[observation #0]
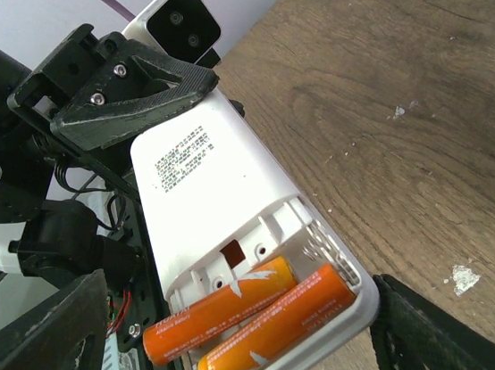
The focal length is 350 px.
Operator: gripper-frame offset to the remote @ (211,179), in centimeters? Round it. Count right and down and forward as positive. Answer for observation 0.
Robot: -1, -2, +3
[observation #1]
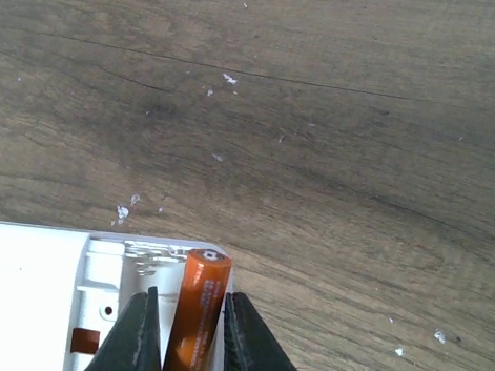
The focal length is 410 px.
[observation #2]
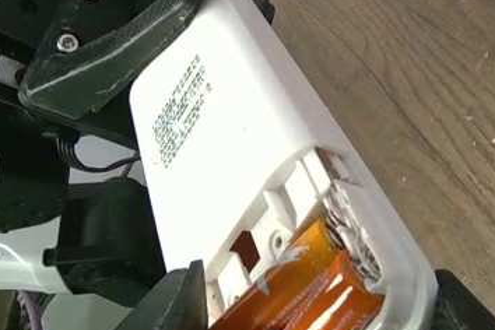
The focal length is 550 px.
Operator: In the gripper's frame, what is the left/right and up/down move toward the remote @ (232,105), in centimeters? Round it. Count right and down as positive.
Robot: -2, -2
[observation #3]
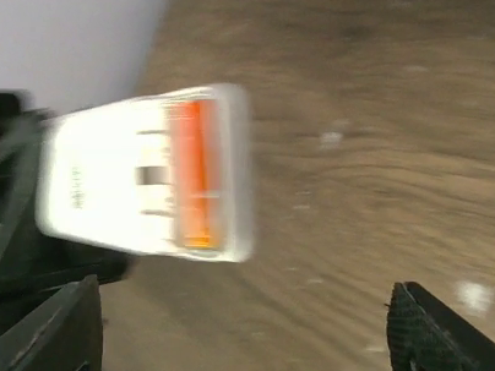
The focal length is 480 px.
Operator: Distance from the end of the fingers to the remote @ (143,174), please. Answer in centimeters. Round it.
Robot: 8
